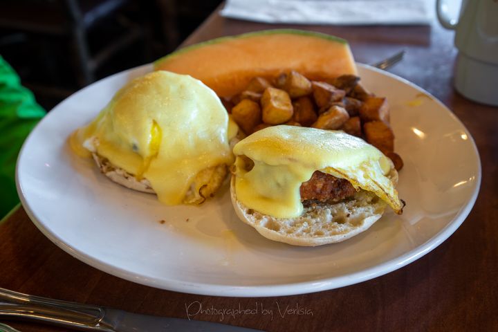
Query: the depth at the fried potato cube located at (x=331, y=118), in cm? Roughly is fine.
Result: 46 cm
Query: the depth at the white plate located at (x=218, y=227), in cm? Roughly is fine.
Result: 43 cm
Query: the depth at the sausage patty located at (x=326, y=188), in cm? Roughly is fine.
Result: 41 cm
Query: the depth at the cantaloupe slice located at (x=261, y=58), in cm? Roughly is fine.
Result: 55 cm
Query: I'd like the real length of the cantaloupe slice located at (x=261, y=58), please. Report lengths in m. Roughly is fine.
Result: 0.16 m
